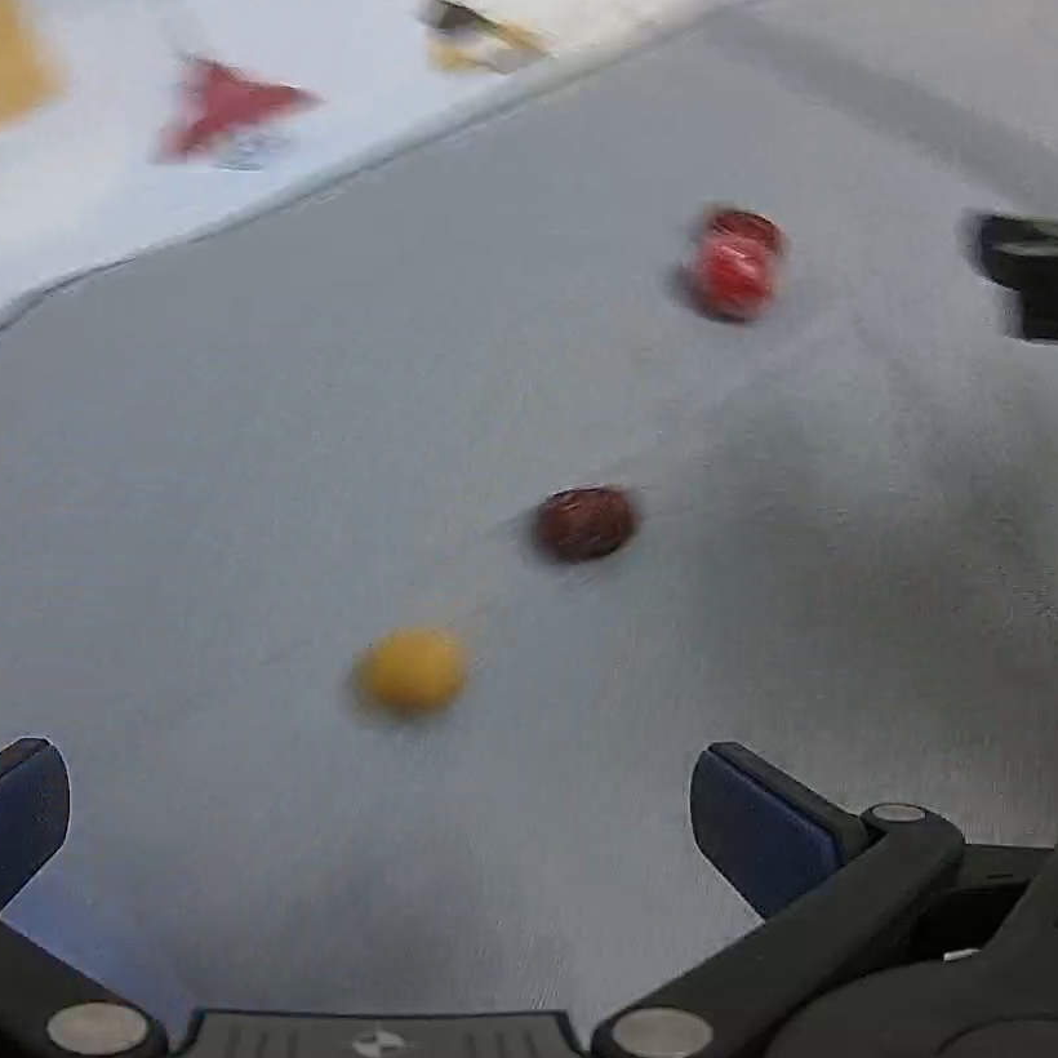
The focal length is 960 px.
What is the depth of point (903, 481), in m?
0.29
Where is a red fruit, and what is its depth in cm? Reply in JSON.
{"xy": [733, 271], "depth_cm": 33.8}
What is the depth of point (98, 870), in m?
0.26
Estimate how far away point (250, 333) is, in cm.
37.4
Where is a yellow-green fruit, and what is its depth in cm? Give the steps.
Pixel: (410, 672)
Edges: (356, 670), (465, 670)
Size in pixels = 465 - 356 = 109 px
Physical size: about 3.2 cm
Depth = focal length * physical size / size in pixels = 960 * 3.2 / 109 = 28.2 cm
